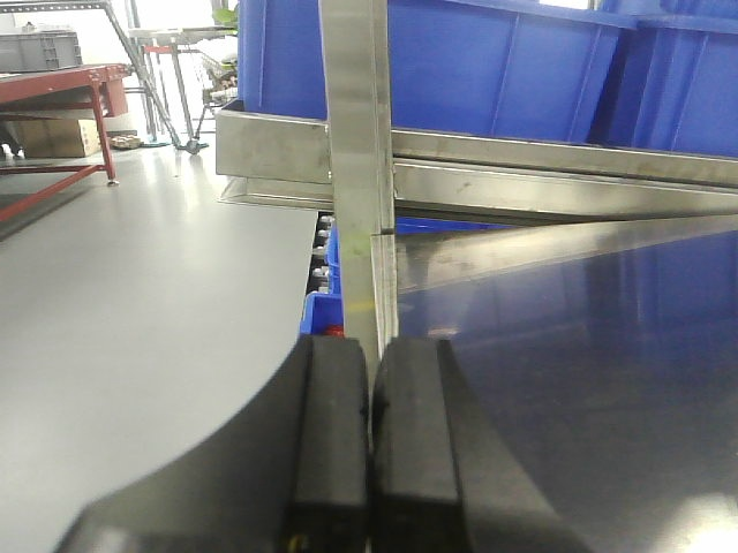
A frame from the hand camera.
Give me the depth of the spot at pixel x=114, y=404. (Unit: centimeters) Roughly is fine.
150 cm.
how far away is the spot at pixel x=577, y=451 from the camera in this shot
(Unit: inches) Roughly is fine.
12 in.
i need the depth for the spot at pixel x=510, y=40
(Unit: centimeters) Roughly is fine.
65 cm.
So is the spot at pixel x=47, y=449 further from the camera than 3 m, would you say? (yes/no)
No.
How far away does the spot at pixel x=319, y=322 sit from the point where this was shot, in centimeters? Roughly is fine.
107 cm.
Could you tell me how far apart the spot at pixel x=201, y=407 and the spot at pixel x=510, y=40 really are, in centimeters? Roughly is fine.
120 cm.
